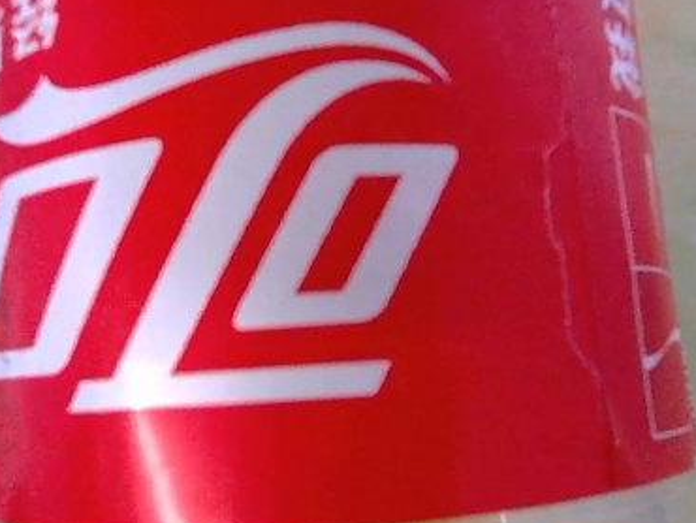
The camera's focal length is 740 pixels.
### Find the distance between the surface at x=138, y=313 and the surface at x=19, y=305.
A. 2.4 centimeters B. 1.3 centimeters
B

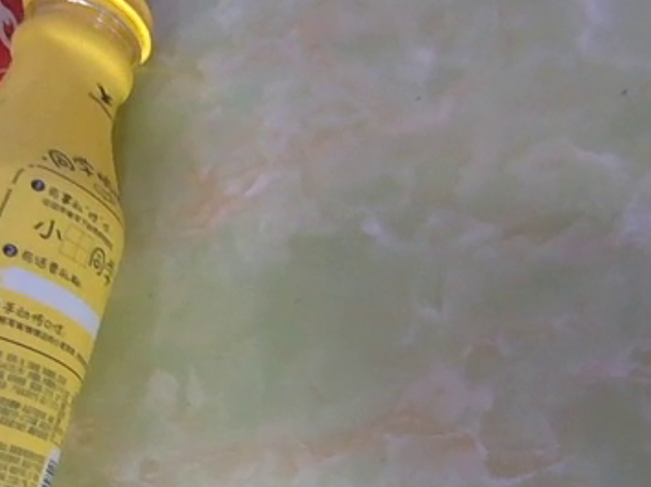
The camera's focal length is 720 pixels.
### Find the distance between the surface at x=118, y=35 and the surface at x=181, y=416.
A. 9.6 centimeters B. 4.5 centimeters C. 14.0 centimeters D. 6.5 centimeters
C

